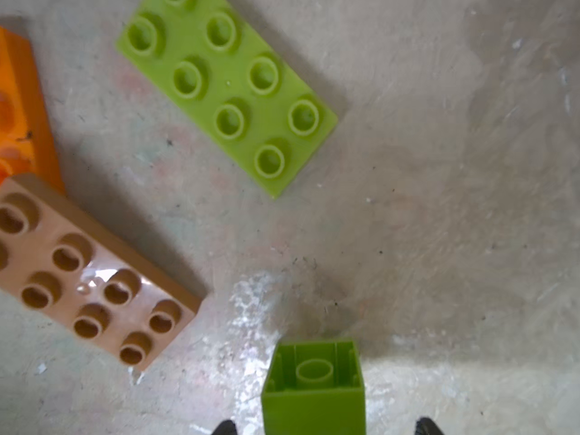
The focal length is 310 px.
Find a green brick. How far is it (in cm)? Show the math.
Position in the image: (191, 44)
Opposite edges: (190, 117), (263, 40)
Size in pixels = √((263 - 190)² + (117 - 40)²) = 106 px
Physical size ≈ 3.1 cm
Distance from the camera = focal length × physical size / size in pixels = 310 × 3.1 / 106 = 9.1 cm
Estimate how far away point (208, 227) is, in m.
0.111
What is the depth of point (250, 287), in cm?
11.7
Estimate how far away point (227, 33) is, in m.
0.089
